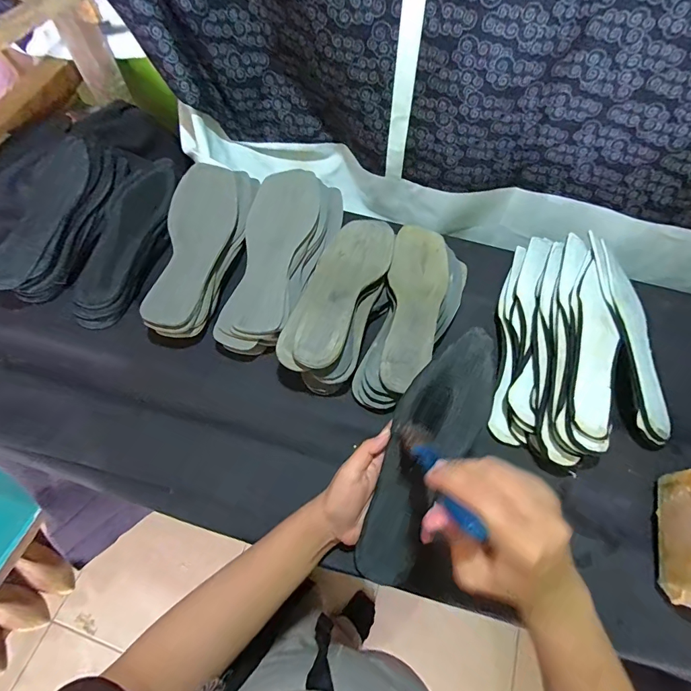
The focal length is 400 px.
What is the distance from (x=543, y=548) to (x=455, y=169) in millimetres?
616

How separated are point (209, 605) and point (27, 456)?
274 mm

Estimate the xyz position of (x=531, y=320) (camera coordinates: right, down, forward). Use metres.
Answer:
(0.236, -0.032, 0.500)

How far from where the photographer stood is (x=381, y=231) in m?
0.55

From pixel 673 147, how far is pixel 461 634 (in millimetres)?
1285

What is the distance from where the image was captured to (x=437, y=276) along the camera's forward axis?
52.8 centimetres

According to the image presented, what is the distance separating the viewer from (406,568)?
0.39 m

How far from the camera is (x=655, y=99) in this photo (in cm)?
54.2

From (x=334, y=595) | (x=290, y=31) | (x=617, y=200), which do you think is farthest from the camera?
(x=334, y=595)

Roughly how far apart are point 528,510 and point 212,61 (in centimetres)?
75.1

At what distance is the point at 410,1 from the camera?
1.663 ft

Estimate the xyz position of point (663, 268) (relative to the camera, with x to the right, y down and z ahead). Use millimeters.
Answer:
(620, -149, 759)

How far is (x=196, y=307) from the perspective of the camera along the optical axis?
490 mm

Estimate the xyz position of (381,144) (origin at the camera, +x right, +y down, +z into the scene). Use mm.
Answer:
(64, -340, 674)

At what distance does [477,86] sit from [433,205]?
0.22 meters

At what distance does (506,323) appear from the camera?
520 millimetres

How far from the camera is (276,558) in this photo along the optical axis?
0.38 metres

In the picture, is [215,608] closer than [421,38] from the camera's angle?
Yes

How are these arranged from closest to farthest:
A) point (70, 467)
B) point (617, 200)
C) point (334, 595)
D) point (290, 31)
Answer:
point (70, 467) < point (290, 31) < point (617, 200) < point (334, 595)

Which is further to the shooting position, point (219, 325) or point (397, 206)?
point (397, 206)

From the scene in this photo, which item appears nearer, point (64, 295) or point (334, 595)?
point (64, 295)

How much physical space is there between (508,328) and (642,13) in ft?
1.37

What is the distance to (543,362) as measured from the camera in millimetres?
465
